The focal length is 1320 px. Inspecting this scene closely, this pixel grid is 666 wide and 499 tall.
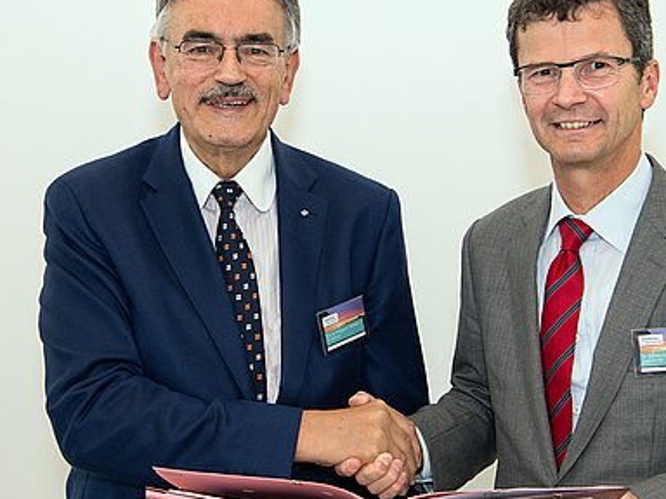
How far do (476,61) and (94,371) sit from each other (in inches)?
70.5

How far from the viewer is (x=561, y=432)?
2414 millimetres

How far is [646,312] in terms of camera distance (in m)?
2.32

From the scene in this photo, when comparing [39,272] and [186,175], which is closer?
[186,175]

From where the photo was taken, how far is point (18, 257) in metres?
3.97

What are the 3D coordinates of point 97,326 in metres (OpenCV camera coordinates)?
(-0.44, 0.15, 2.50)

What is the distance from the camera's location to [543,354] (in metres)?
2.46

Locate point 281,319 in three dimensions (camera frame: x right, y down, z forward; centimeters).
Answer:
(-10, 14, 259)

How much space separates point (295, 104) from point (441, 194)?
51 cm

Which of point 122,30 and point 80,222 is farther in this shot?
point 122,30

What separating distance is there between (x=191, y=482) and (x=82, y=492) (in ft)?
1.79

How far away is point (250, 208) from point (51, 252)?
40 centimetres

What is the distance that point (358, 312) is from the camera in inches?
105

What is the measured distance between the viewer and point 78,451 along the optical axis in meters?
2.48

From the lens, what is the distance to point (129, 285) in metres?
2.54

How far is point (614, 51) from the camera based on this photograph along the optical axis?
95.6 inches

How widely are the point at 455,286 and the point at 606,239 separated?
1.53m

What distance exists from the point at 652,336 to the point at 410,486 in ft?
1.92

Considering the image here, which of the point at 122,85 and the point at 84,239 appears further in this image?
the point at 122,85

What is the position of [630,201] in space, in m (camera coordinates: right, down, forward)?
(0.56, -0.09, 2.46)

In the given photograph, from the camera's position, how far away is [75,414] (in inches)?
97.9
